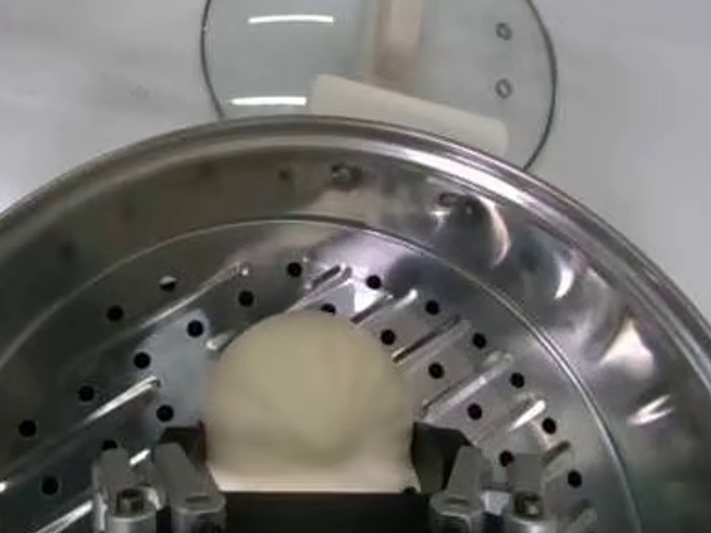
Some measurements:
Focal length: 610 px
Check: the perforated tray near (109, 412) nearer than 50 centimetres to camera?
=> Yes.
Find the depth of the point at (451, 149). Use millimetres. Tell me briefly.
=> In camera coordinates, the point at (451, 149) has a depth of 216 millimetres.
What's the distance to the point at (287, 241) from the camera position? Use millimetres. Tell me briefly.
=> Along the camera's viewing axis, the point at (287, 241) is 256 millimetres out.
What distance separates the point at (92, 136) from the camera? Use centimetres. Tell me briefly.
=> In this image, the depth of the point at (92, 136) is roughly 43 centimetres.
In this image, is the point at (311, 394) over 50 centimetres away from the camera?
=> No.
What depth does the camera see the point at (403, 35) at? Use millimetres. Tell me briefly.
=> In this image, the depth of the point at (403, 35) is roughly 428 millimetres.
